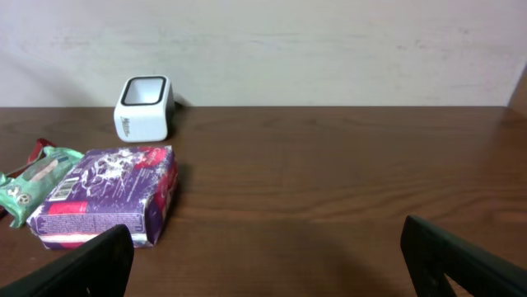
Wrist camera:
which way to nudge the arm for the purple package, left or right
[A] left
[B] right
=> A
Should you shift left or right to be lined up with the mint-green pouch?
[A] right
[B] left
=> B
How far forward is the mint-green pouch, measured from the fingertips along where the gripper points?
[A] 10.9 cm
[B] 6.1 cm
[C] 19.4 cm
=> C
